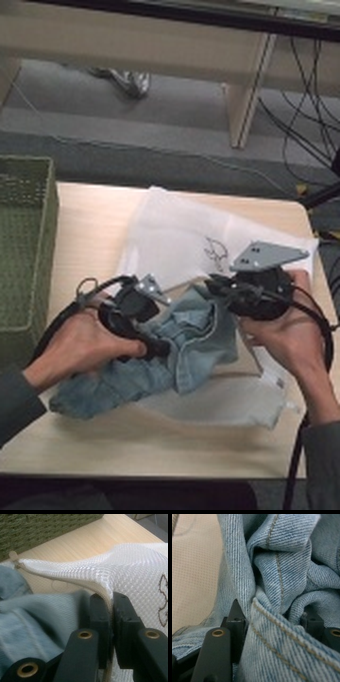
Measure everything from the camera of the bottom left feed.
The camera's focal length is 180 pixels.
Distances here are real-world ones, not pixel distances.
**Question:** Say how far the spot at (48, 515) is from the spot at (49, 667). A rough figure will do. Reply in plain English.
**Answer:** Measured point to point, the spot at (48, 515) and the spot at (49, 667) are 0.33 metres apart.

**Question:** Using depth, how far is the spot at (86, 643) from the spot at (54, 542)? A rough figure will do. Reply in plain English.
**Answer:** The distance of the spot at (86, 643) from the spot at (54, 542) is about 0.34 metres.

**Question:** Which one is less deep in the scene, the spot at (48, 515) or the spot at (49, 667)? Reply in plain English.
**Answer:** The nearer to the camera, of the spot at (48, 515) and the spot at (49, 667), is the spot at (49, 667).

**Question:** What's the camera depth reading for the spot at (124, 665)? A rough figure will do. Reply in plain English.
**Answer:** The z-distance from the camera to the spot at (124, 665) is 0.08 metres.

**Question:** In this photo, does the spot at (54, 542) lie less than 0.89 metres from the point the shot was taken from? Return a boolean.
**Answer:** True

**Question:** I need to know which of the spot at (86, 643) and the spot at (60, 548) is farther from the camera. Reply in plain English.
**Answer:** Given the spot at (86, 643) and the spot at (60, 548), the farther one from the lens is the spot at (60, 548).

